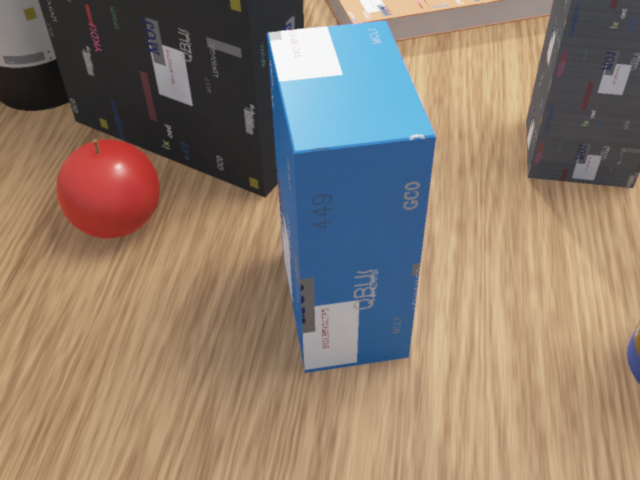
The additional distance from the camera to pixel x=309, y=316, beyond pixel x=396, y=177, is 0.060 meters.
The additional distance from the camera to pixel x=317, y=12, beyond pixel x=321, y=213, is 0.355 meters.
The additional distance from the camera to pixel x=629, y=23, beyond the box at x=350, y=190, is 0.110 meters.
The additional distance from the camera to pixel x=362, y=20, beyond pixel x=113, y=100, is 0.095 meters.
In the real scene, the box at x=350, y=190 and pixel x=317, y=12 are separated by 0.407 meters, point to point.
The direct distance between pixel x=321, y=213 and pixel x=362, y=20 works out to 0.346 meters.
